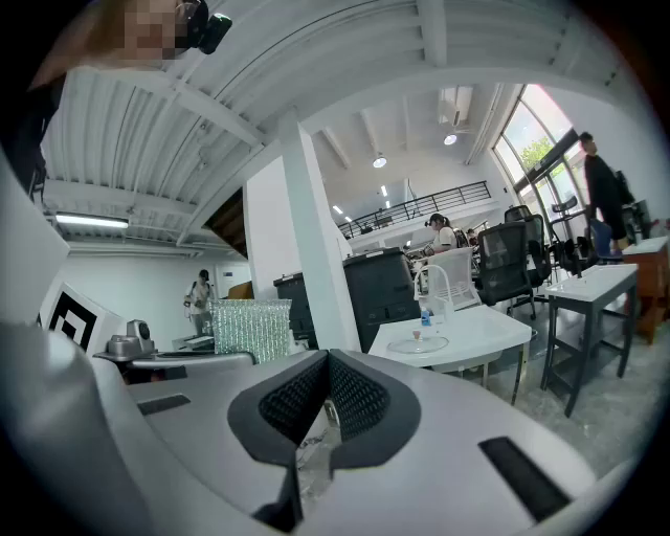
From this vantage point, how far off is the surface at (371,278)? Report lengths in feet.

3.8

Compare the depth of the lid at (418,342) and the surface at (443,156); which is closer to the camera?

lid at (418,342)

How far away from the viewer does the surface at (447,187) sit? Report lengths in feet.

15.7

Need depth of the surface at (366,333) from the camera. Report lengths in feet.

3.7

